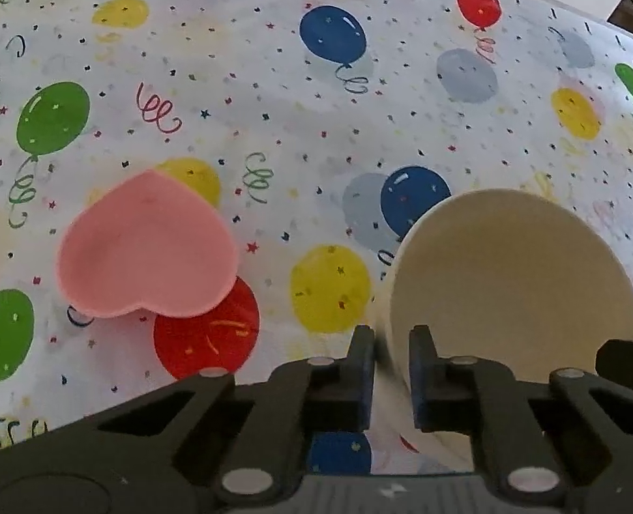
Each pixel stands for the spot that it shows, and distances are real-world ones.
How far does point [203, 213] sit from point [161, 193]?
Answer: 0.021 meters
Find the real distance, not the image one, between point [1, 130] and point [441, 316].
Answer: 0.248 meters
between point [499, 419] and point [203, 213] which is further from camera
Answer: Point [203, 213]
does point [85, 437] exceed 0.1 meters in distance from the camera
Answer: No
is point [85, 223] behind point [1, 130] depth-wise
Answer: No
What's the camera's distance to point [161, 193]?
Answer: 0.206 meters
